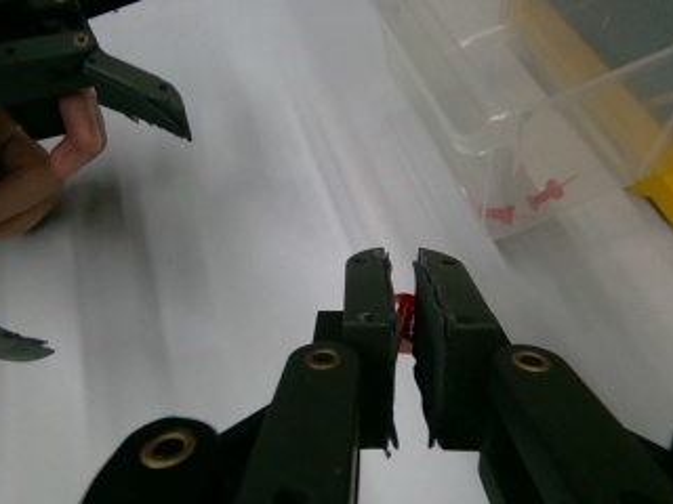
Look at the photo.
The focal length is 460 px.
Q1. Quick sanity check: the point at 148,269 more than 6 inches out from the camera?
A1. yes

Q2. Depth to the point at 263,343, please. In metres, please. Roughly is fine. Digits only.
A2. 0.21

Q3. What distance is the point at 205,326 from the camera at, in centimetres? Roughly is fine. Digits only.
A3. 22

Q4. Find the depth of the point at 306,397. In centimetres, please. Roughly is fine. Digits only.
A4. 6

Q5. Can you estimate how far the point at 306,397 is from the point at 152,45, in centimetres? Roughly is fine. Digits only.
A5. 34

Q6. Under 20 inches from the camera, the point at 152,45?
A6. yes

